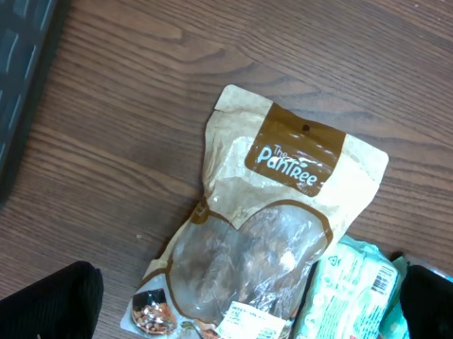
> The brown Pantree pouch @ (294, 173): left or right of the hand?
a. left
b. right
b.
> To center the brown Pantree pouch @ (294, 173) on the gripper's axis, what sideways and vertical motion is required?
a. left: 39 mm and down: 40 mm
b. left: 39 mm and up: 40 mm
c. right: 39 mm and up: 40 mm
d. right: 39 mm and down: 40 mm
d.
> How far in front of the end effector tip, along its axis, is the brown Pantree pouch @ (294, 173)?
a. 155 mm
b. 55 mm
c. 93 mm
a.
